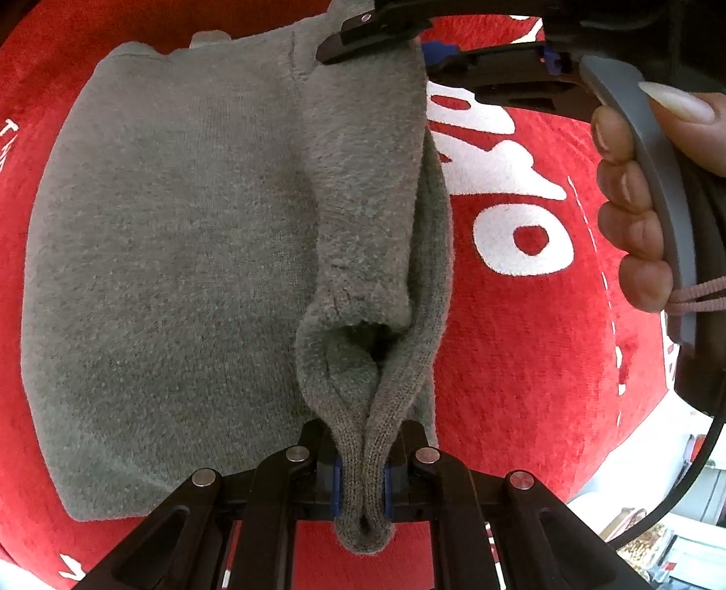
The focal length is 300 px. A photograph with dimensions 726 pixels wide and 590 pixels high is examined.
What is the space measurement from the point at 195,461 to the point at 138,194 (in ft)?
0.478

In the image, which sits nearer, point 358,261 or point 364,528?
point 364,528

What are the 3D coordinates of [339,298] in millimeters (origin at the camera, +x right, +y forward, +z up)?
(-7, 99, -1)

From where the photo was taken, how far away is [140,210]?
0.432 feet

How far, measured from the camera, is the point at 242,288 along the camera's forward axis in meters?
0.130

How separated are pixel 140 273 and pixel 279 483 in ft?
0.404

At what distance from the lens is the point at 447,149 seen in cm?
23.2

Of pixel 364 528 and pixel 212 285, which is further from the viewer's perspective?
pixel 212 285

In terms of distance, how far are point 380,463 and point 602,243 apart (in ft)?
1.165

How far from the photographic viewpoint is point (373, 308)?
9.8 cm

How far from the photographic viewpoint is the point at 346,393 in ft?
0.296

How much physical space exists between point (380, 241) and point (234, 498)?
0.089 meters

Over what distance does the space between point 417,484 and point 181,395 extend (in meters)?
0.104

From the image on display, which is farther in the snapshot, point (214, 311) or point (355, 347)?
point (214, 311)

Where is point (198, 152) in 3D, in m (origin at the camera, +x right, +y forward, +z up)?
(-0.098, 0.149, 0.087)

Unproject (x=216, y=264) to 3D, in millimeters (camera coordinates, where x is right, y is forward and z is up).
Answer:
(-69, 132, 15)

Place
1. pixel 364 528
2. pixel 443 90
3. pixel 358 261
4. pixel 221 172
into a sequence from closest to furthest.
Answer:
1. pixel 364 528
2. pixel 358 261
3. pixel 221 172
4. pixel 443 90

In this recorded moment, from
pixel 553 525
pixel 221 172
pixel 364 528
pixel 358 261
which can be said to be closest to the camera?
pixel 553 525

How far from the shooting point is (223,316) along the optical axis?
0.125 metres

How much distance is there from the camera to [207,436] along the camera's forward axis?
0.354ft

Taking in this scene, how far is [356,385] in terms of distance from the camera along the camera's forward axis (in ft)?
0.303

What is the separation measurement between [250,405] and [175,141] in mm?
164

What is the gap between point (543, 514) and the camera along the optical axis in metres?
0.049
